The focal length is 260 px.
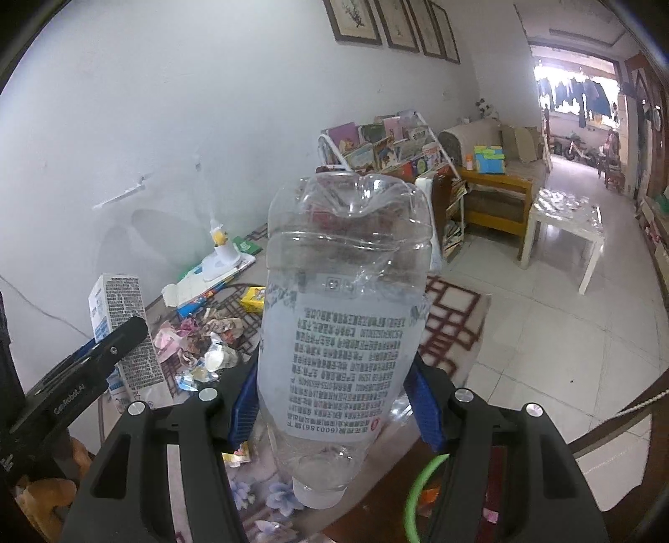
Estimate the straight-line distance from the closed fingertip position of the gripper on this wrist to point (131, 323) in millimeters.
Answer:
142

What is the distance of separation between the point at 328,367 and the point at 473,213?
1.977m

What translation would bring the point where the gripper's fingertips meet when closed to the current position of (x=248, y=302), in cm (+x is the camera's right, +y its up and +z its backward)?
(-20.3, -1.2, -44.8)

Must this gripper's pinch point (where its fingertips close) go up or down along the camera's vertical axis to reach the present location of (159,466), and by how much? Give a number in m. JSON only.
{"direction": "down", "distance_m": 0.021}

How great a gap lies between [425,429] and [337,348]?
44mm

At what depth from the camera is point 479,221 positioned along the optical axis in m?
1.667

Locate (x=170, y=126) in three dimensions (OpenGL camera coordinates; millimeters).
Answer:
(-579, 549, -645)

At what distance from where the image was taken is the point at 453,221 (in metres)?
1.714

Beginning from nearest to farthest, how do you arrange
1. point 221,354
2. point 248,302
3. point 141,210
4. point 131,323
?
point 131,323 < point 221,354 < point 248,302 < point 141,210

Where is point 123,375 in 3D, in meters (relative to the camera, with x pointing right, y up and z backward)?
(-0.145, -0.064, -0.122)

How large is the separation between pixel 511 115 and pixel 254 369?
3676mm

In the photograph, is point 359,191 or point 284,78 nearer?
point 359,191

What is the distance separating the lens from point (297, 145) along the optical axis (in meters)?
1.030

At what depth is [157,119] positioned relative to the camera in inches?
23.54

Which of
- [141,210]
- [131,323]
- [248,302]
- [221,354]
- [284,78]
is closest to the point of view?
[131,323]

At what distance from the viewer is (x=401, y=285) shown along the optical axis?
0.084 m

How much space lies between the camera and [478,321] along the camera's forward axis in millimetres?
411

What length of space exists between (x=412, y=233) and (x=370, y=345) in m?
0.042

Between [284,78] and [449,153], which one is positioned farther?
[449,153]

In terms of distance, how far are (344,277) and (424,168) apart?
5.158ft

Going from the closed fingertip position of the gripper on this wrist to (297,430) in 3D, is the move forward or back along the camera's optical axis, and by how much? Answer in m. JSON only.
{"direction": "back", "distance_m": 0.050}

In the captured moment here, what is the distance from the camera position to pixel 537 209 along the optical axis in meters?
1.172

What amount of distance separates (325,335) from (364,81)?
5.154 feet

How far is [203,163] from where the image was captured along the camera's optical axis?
79.0cm

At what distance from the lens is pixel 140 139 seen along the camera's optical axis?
23.06 inches

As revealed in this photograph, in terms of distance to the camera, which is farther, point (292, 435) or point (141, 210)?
point (141, 210)

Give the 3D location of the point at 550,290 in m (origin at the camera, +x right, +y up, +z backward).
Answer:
(1.373, -0.053, -1.217)
